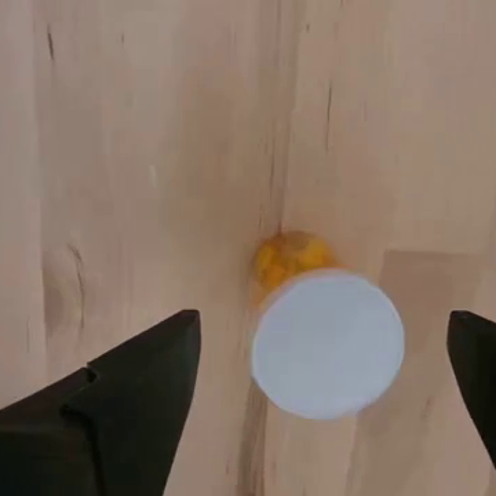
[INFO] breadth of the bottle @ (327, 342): 0.042 m.
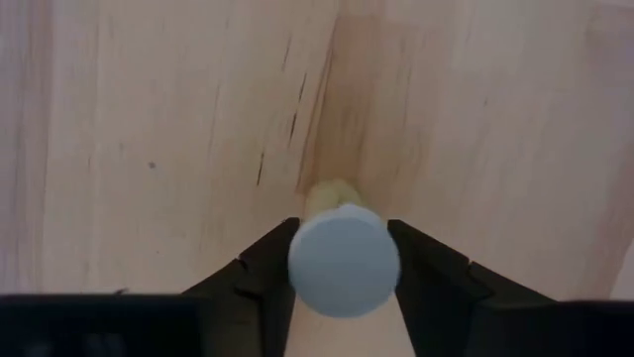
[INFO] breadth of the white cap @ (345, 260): 0.025 m.
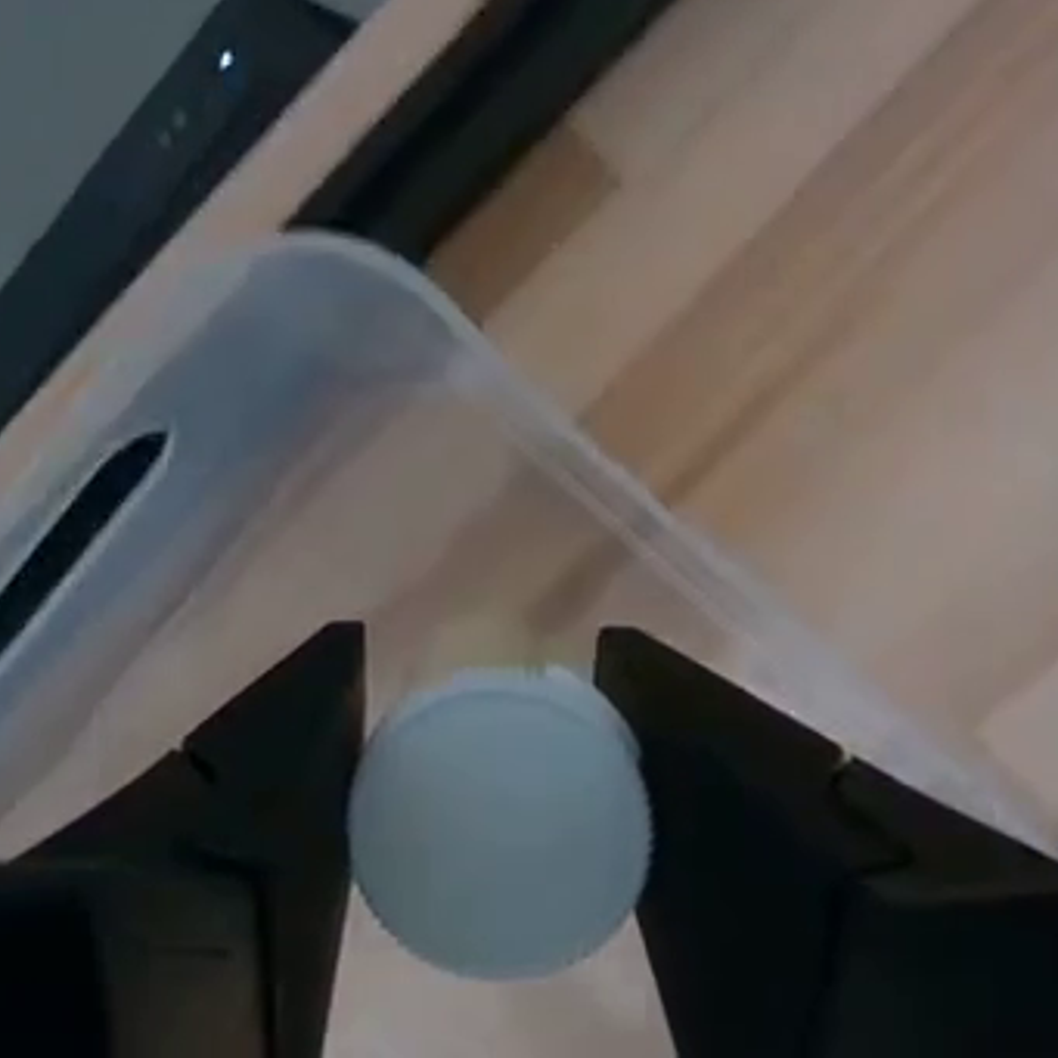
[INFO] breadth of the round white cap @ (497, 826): 0.023 m.
